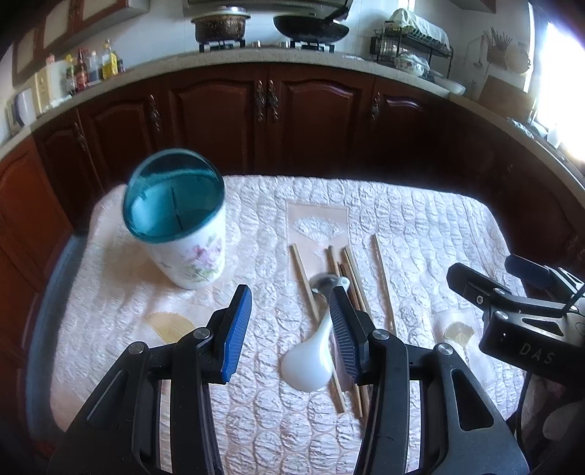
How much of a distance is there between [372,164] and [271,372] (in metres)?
0.949

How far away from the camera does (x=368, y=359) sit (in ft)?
0.230

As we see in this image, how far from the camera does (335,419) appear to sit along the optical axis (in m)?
0.174

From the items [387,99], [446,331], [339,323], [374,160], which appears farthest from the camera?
[374,160]

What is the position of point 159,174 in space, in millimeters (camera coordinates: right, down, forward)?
(-163, -82, 242)

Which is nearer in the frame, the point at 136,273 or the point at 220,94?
the point at 136,273

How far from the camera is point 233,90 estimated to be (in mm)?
639

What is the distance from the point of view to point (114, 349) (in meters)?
0.193

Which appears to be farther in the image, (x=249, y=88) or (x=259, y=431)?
(x=249, y=88)

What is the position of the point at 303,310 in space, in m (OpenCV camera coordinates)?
(0.018, 0.087, 0.265)

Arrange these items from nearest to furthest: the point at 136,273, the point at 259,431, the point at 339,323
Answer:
the point at 339,323 < the point at 259,431 < the point at 136,273

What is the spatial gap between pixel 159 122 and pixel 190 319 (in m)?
0.768

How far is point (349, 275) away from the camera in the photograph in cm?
30.0

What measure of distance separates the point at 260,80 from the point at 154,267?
2.241 ft

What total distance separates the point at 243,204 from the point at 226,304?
16.1 centimetres

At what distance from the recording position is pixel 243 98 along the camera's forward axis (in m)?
0.667

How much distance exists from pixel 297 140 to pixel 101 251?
29.74 inches

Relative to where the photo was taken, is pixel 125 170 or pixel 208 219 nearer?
pixel 208 219

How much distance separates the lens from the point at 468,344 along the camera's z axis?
22.1 centimetres

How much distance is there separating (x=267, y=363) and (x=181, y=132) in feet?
2.703

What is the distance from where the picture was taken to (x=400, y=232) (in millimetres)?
358

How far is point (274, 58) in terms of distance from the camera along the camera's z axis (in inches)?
21.99

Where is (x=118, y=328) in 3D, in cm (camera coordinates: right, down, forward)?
(-22.2, 11.6, 21.4)
